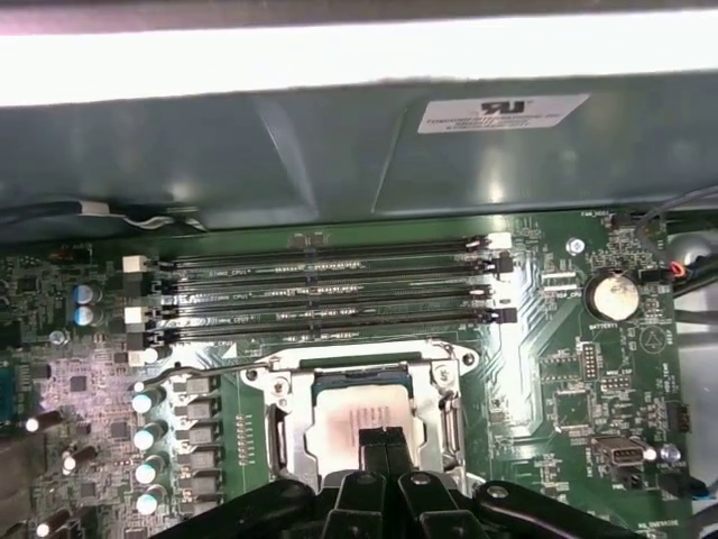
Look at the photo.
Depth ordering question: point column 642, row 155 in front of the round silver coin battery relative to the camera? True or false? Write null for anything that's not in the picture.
True
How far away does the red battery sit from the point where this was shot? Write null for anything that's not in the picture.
null
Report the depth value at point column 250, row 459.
Around 7.5 in
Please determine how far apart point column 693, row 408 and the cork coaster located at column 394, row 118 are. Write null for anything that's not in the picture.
null
